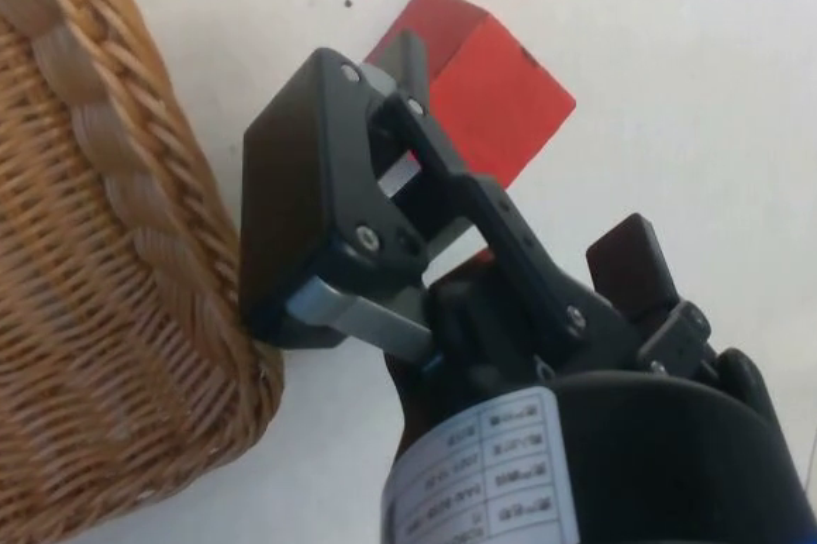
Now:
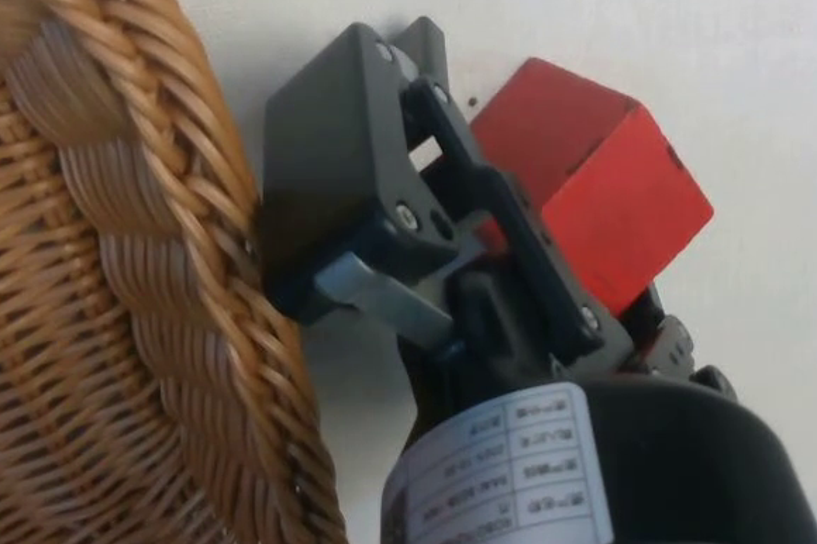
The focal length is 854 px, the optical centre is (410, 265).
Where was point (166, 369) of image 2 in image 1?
[134, 218]
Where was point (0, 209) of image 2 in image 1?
out of view
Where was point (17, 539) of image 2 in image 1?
[33, 359]
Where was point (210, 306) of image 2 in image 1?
[136, 144]
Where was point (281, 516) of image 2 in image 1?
[218, 320]
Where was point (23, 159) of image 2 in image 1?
[5, 48]
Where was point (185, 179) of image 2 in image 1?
[103, 44]
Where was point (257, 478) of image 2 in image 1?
[202, 295]
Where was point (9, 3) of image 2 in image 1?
out of view
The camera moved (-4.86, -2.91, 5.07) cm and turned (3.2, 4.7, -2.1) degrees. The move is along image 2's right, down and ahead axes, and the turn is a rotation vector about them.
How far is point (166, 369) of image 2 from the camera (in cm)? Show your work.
In image 1: (134, 218)
Lens distortion: small
With the camera's turn undone = (134, 218) rotated by (-3.2, -4.7, 2.1) degrees = (56, 253)
Disparity in y = 253 - 369 = -116 px
Pixels from centre = 253 - 265 = -12 px
Depth = (focal length * move down - pixels from centre * move ahead) / disparity = (854 * (-2.91) - (-12) * 5.07) / (-116) = (-2485.14 - (-60.84)) / (-116) = -2424.3 / (-116) = 20.9 cm
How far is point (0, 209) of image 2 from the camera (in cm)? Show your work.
In image 1: out of view, so can't triangulate
Estimated depth ≈ 18.9 cm
